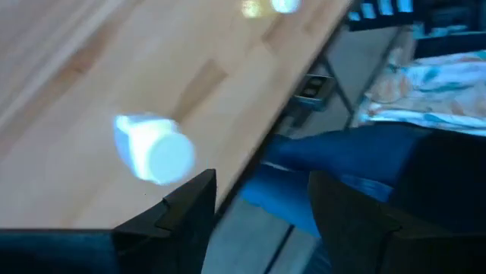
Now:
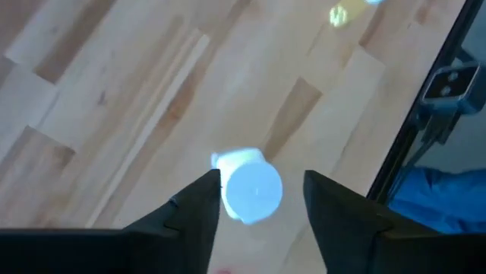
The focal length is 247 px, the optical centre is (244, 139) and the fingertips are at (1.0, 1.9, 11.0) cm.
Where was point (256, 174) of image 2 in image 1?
[173, 145]
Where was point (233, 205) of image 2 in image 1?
[154, 170]
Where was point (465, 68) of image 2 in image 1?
[323, 78]
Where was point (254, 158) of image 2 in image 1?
[171, 130]
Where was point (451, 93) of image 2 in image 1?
[312, 94]
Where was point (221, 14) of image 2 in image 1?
out of view
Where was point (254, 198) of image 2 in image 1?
[170, 164]
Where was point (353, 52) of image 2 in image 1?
[256, 44]
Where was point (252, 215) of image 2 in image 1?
[167, 178]
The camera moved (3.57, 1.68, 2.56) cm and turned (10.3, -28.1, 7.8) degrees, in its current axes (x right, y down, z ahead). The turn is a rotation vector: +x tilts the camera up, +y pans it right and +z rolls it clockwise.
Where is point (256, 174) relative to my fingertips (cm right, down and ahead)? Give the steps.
Match in image 1: (173, 145)
Lens distortion: small
Corrected for the turn = (173, 145) rotated by (-10.3, 28.1, -7.8) degrees = (301, 192)
Disparity in x = 301 - 256 = 45 px
Pixels from centre = 301 - 244 = 57 px
Depth = (focal length × move right - pixels from centre × move ahead) / disparity = (247 × 3.57 - 57 × 2.56) / 45 = (881.79 - 145.92) / 45 = 735.87 / 45 = 16.4 cm
Right of the camera = (x - centre x) × depth / focal length = (256 - 244) × 16.4 / 247 = 0.8 cm
Down from the camera = (y - centre y) × depth / focal length = (174 - 139) × 16.4 / 247 = 2.3 cm
From the fingertips = (right, down, depth) - fingertips = (0.8, 2.3, 16.4) - (1.0, 1.9, 11.0) = (-0.2, 0.4, 5.4) cm
Would the fingertips close on that exact spot? no
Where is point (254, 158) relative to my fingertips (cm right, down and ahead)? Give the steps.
Match in image 1: (171, 130)
Lens distortion: small
Corrected for the turn = (171, 130) rotated by (-10.3, 28.1, -7.8) degrees = (297, 177)
Disparity in x = 297 - 254 = 43 px
Pixels from centre = 297 - 244 = 53 px
Depth = (focal length × move right - pixels from centre × move ahead) / disparity = (247 × 3.57 - 53 × 2.56) / 43 = (881.79 - 135.68) / 43 = 746.11 / 43 = 17.4 cm
Right of the camera = (x - centre x) × depth / focal length = (254 - 244) × 17.4 / 247 = 0.7 cm
Down from the camera = (y - centre y) × depth / focal length = (158 - 139) × 17.4 / 247 = 1.3 cm
From the fingertips = (right, down, depth) - fingertips = (0.7, 1.3, 17.4) - (1.0, 1.9, 11.0) = (-0.3, -0.6, 6.4) cm
Would the fingertips close on that exact spot? no
